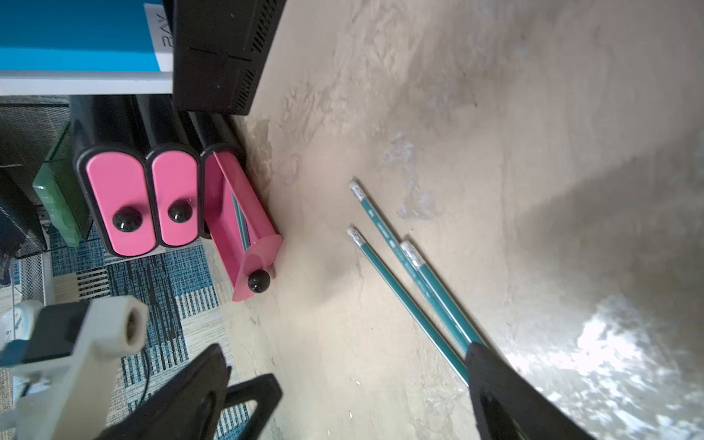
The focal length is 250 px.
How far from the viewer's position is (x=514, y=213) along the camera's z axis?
0.417ft

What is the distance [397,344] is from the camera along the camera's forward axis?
20.5cm

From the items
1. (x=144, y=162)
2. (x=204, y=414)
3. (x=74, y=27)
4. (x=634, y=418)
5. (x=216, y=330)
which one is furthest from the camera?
(x=216, y=330)

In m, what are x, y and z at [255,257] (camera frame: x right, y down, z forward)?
(-0.128, 0.046, 0.330)

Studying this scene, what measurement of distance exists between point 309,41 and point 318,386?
365mm

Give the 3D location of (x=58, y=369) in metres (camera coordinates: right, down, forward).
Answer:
(-0.160, 0.076, 0.133)

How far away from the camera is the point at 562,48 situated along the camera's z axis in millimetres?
104

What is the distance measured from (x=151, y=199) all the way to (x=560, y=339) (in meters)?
0.438

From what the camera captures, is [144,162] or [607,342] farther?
[144,162]

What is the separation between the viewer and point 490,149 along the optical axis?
130 mm

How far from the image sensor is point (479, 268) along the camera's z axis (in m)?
0.145

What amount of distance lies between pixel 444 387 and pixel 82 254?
3.251ft

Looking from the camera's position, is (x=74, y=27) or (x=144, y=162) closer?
(x=74, y=27)

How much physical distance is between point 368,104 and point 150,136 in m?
0.303

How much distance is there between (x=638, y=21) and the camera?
0.292 feet

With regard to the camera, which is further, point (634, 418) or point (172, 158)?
point (172, 158)

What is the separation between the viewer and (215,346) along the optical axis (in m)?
0.091

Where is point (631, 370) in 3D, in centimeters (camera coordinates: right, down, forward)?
(11.3, 5.7, 10.6)

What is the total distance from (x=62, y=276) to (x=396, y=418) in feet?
3.080

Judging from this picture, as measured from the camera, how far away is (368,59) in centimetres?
17.7

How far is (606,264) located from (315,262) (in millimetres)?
228

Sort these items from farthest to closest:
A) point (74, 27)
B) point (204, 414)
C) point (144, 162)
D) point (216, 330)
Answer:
point (216, 330)
point (144, 162)
point (74, 27)
point (204, 414)

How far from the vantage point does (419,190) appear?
16.6 centimetres
